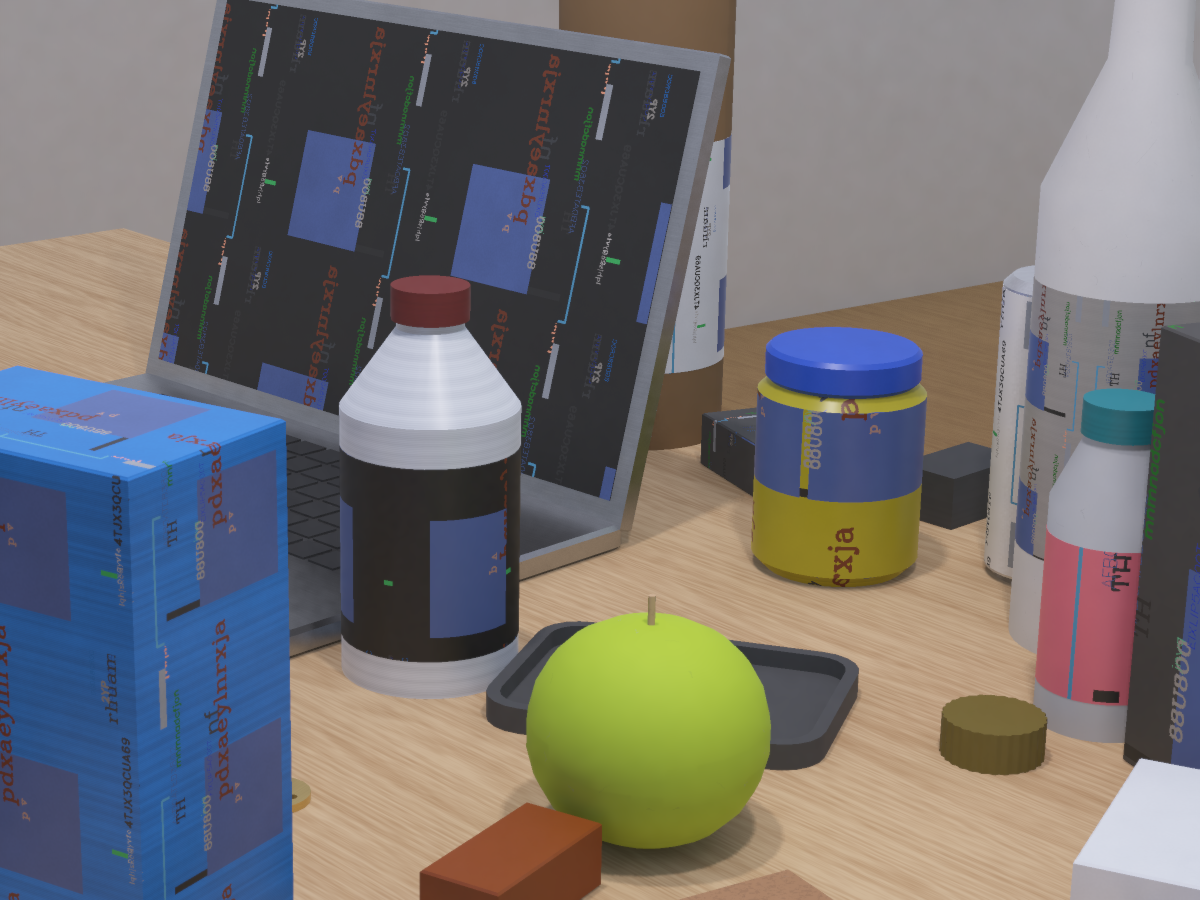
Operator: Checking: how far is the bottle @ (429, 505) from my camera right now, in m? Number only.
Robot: 0.94
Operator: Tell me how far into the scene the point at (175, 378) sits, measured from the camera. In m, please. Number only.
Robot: 1.34
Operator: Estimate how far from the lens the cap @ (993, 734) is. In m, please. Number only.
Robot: 0.90
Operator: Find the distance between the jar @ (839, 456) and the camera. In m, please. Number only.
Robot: 1.07
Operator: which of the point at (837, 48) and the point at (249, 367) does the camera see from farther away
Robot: point at (837, 48)
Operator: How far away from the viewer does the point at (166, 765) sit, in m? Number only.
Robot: 0.68
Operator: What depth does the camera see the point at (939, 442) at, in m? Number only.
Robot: 3.53
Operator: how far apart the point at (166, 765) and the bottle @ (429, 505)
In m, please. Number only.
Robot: 0.27
